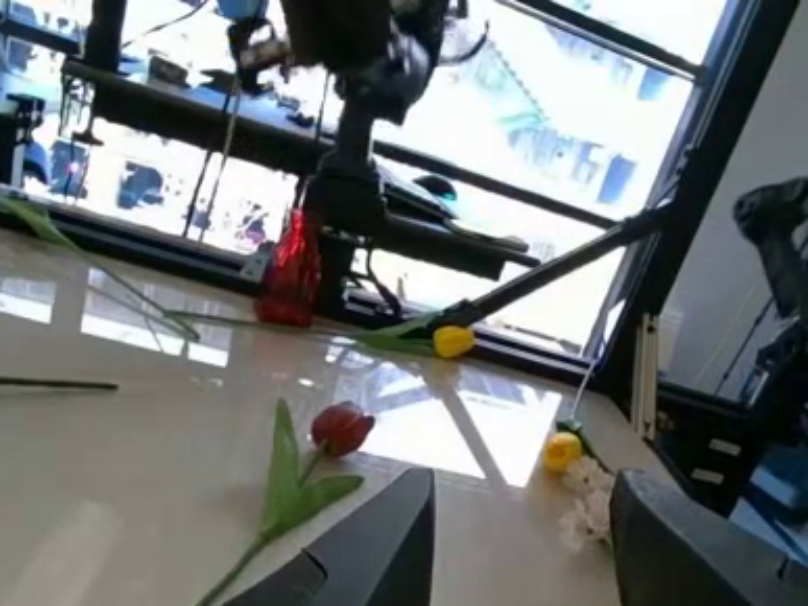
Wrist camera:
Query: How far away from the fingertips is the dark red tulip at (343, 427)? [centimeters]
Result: approximately 37.6 cm
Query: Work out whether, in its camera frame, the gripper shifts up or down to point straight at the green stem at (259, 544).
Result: down
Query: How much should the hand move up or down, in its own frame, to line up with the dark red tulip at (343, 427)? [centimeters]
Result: down by 13.5 cm
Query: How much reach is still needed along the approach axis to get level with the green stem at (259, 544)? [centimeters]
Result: approximately 21.1 cm
